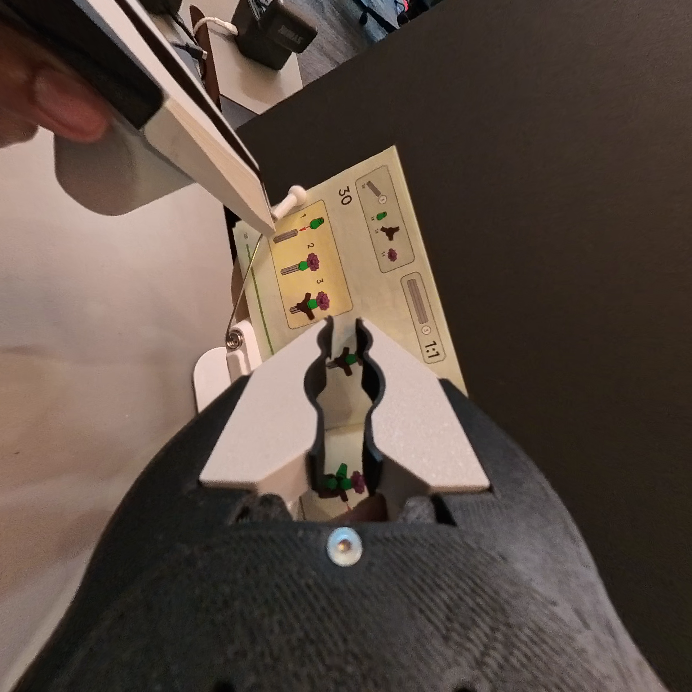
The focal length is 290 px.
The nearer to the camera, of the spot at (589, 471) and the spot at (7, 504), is the spot at (589, 471).
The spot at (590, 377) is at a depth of 0.12 m.
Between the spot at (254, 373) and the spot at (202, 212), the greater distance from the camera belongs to the spot at (202, 212).
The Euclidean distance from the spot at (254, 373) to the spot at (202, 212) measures 0.30 m.
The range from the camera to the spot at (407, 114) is 0.15 m.
